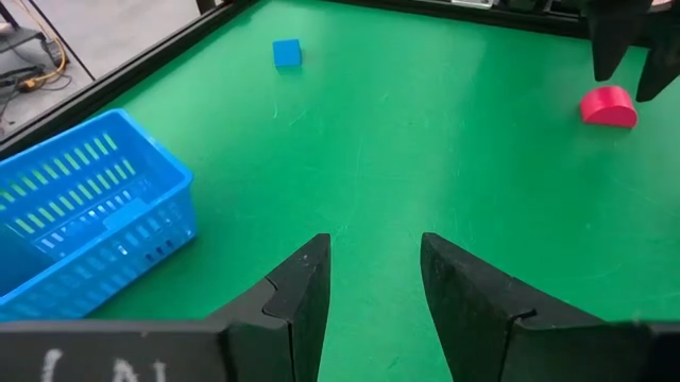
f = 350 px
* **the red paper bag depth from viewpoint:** Not in view
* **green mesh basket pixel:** No green mesh basket visible
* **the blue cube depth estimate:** 15.1 in
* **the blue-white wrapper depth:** No blue-white wrapper in this image
